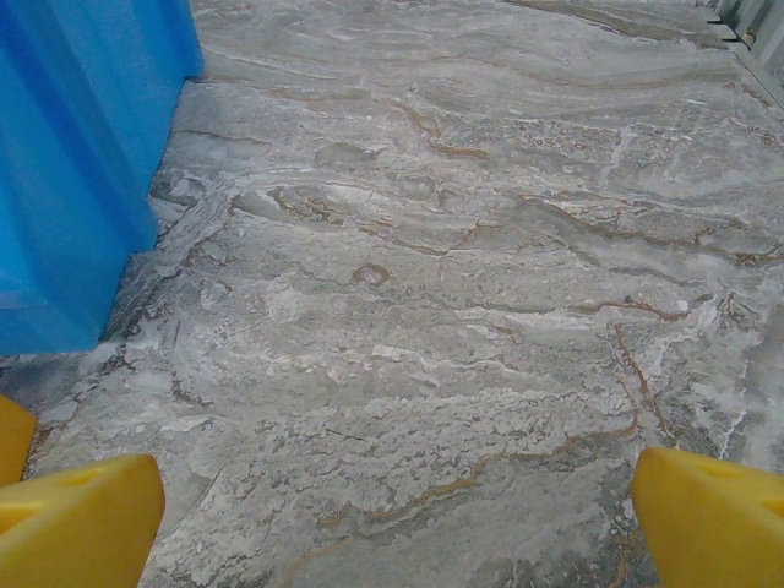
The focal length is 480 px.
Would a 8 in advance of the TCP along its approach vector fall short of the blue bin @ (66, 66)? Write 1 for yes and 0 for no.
0
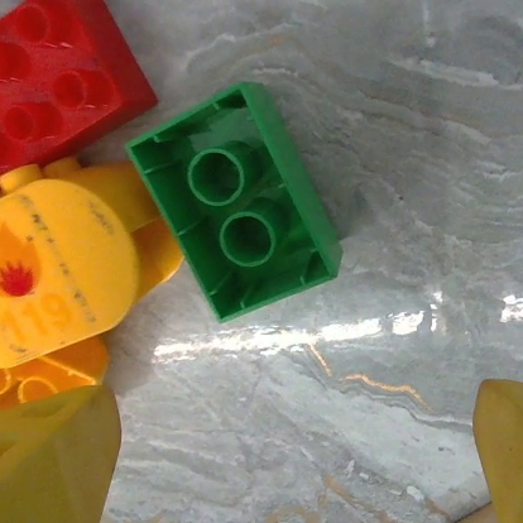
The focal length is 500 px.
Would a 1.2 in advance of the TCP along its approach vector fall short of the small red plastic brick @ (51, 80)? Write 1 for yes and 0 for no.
1
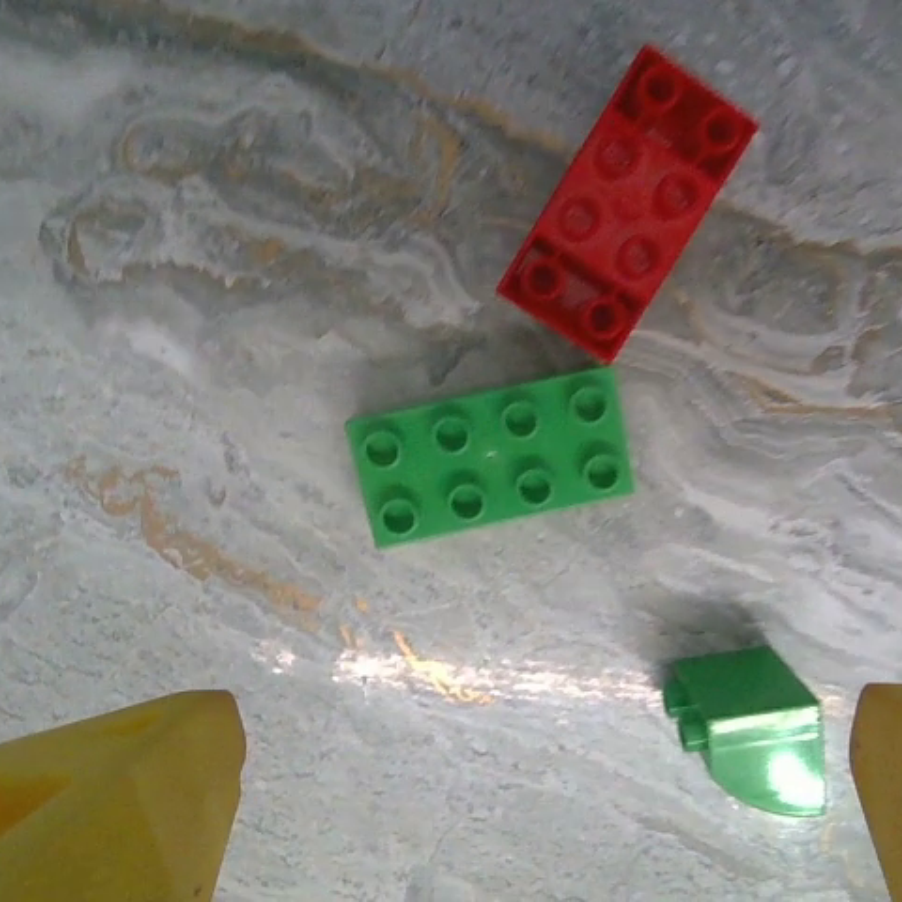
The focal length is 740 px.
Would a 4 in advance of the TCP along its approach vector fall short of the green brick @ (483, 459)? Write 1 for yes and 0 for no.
0
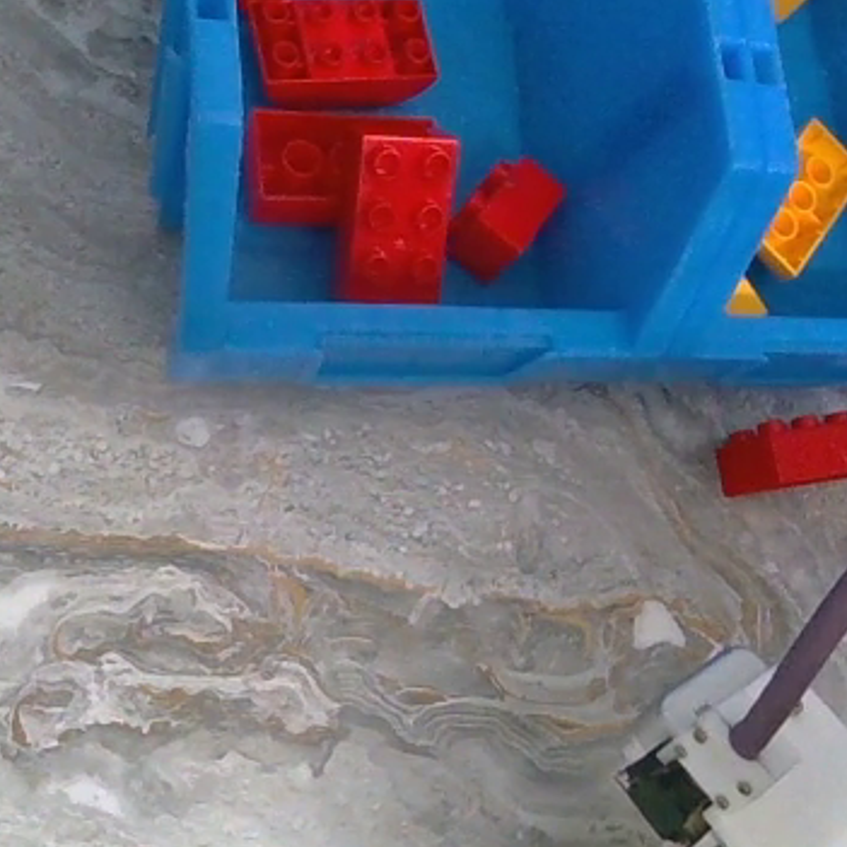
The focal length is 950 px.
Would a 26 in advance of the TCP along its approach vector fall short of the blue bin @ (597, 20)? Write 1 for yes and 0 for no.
0
